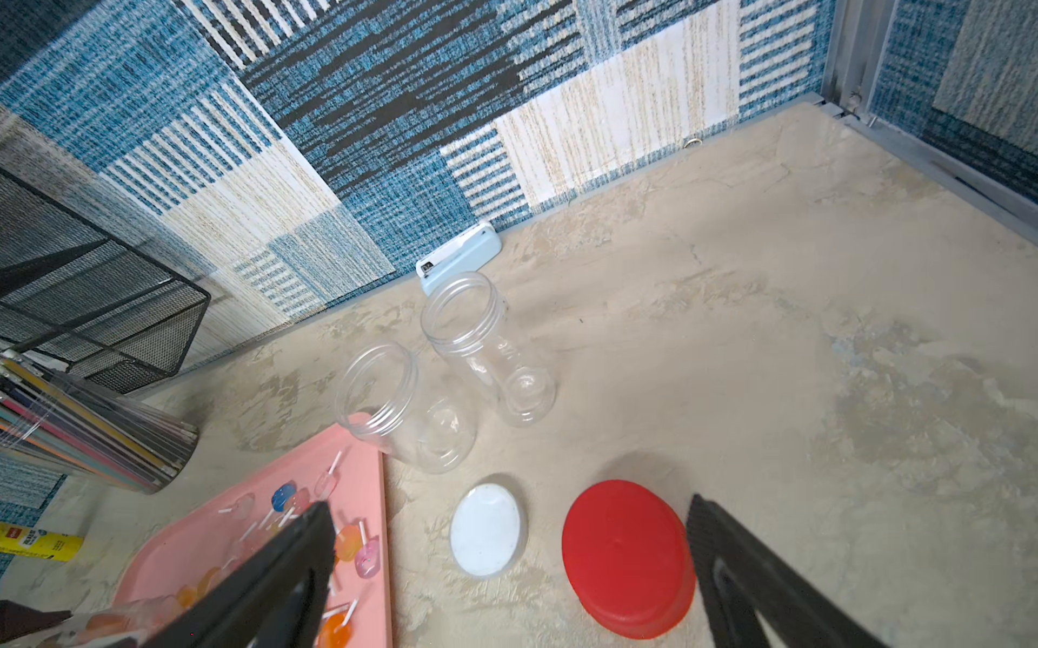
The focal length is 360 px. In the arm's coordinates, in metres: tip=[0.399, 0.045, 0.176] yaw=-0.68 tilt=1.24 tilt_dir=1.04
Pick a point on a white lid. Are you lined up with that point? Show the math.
White lid: at (485, 530)
Going straight down, the gripper lands at: (620, 603)
Offset right in the image ~ -0.087 m
Offset up in the image ~ 0.044 m
Image right, in the arm's axes = (cos(yaw), sin(yaw)) = (cos(-0.68), sin(-0.68)) = (0.778, -0.629)
Image up, in the arm's axes = (-sin(yaw), cos(yaw)) = (0.629, 0.778)
Move = offset right * image right + offset up * image up = -0.087 * (0.778, -0.629) + 0.044 * (0.629, 0.778) = (-0.040, 0.089) m
New position = tip + move = (0.399, 0.045) + (-0.040, 0.089) = (0.359, 0.134) m
Length of the move = sqrt((-0.040)**2 + 0.089**2) = 0.098 m
Lined up (within 0.02 m)? 0.098 >= 0.02, so no
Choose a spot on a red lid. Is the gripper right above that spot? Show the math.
Red lid: at (624, 555)
Going straight down, the gripper lands at: (620, 603)
Offset right in the image ~ 0.006 m
Offset up in the image ~ 0.019 m
Image right, in the arm's axes = (cos(yaw), sin(yaw)) = (cos(-0.68), sin(-0.68)) = (0.778, -0.629)
Image up, in the arm's axes = (-sin(yaw), cos(yaw)) = (0.629, 0.778)
Move = offset right * image right + offset up * image up = 0.006 * (0.778, -0.629) + 0.019 * (0.629, 0.778) = (0.017, 0.011) m
New position = tip + move = (0.399, 0.045) + (0.017, 0.011) = (0.416, 0.056) m
Length of the move = sqrt(0.017**2 + 0.011**2) = 0.02025 m
Lined up (within 0.02 m)? 0.02025 >= 0.02, so no
